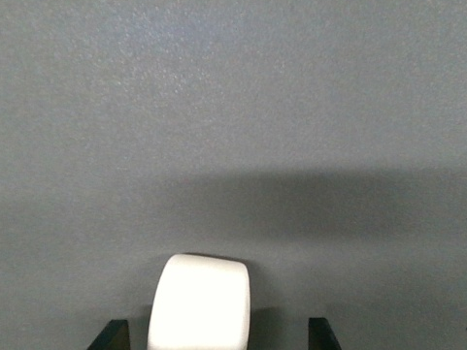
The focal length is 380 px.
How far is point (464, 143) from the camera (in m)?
0.156
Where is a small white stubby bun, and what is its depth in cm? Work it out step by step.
Location: (200, 331)
Endpoints: (148, 326), (247, 340)
Size in pixels = √((247 − 148)² + (340 − 326)²) = 100 px
Actual size ≈ 3.7 cm
Depth = focal length × actual size / size in pixels = 380 × 3.7 / 100 = 14.1 cm
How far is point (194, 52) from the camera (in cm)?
15.0
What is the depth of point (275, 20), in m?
0.147
